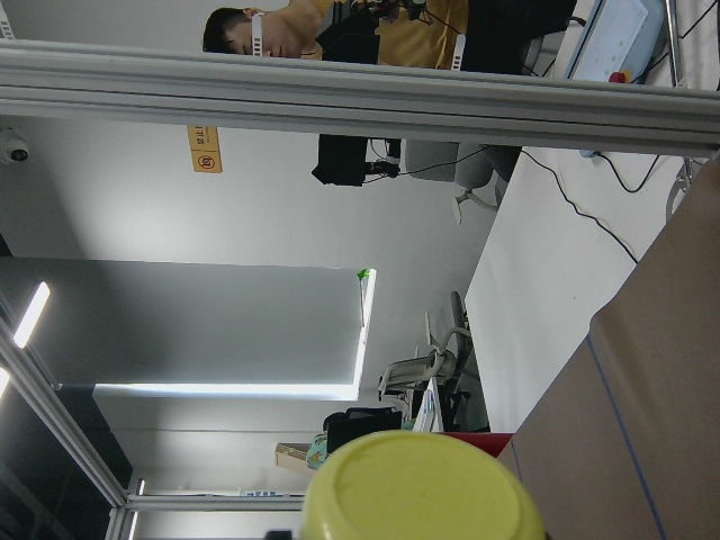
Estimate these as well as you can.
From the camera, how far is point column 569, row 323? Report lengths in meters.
1.104 m
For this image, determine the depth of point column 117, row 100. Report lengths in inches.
18.2 in
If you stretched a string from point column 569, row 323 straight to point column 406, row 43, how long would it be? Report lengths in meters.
0.938 m
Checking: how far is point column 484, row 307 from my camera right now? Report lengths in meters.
1.649 m
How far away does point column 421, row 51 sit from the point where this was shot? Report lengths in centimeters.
152.9 cm
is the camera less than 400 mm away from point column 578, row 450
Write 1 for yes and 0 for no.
0
